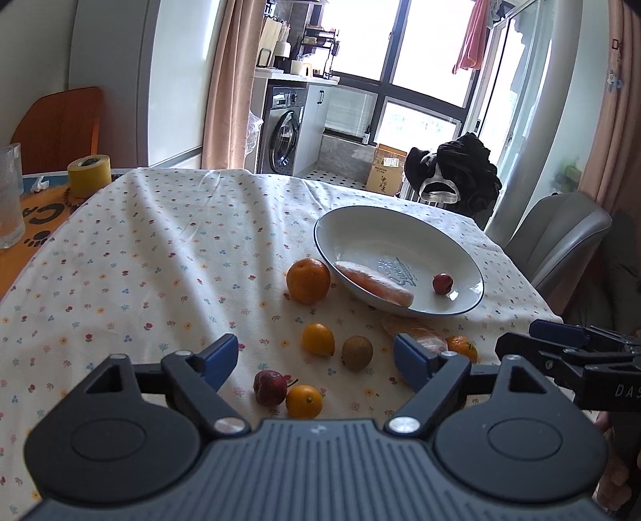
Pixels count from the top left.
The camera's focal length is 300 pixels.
Query: Which image direction, left or right, takes a centred tool away from the flower-dotted white cloth at (161, 240)?
Result: right
Query: Would a student be correct in claiming the camera is closer to the large orange at (309, 281) than to the dark red fruit at (269, 386)?
Result: no
Query: If a scanner read this picture from top to bottom, which of the dark red fruit at (269, 386) or the large orange at (309, 281) would get scanned first?
Result: the large orange
